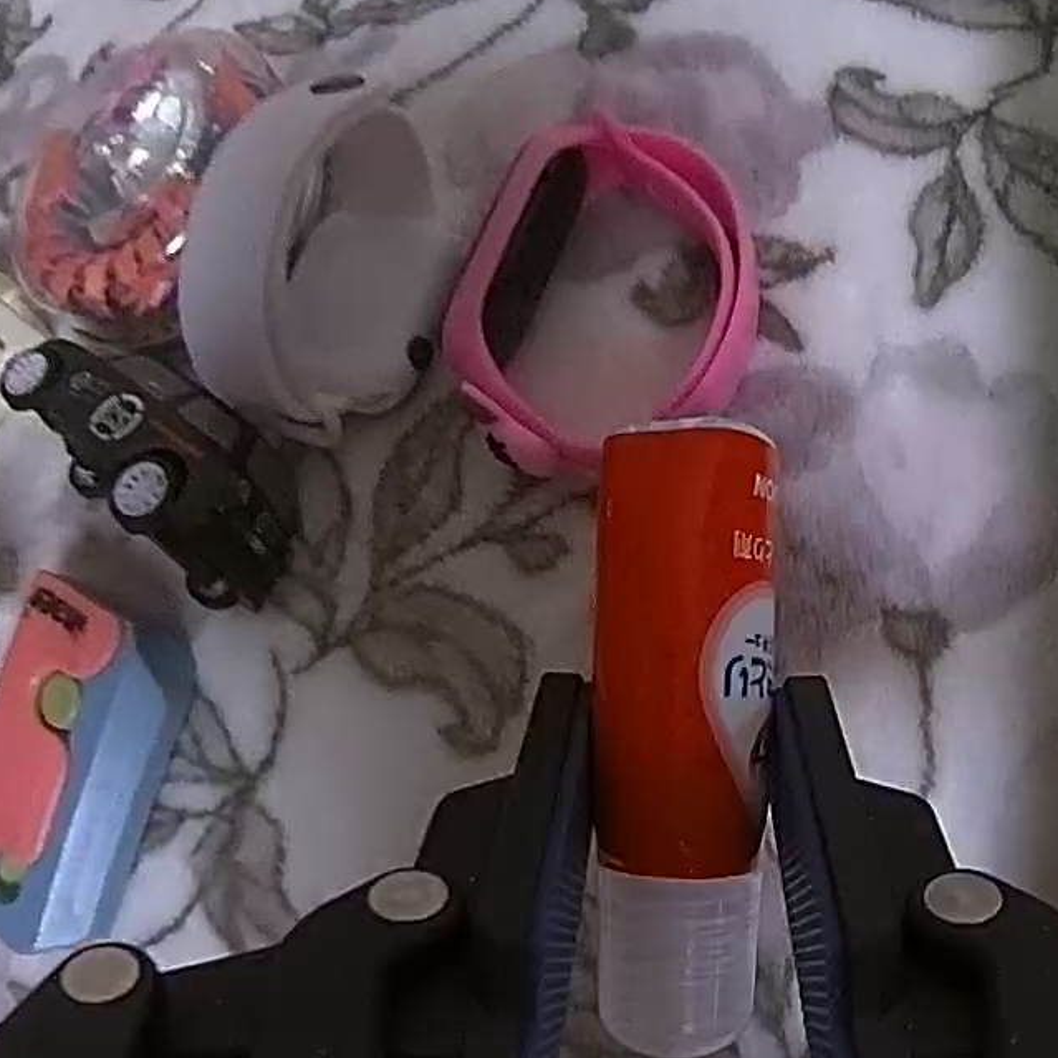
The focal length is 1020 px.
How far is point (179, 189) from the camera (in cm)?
18.4
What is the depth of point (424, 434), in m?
0.176
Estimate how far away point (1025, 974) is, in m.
0.067
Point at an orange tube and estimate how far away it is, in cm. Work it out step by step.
Location: (687, 679)
Edges: (591, 739), (757, 739)
Size in the image = 757 − 591 = 166 px
Actual size ≈ 1.8 cm
Distance = focal length × actual size / size in the image = 1020 × 1.8 / 166 = 11.1 cm
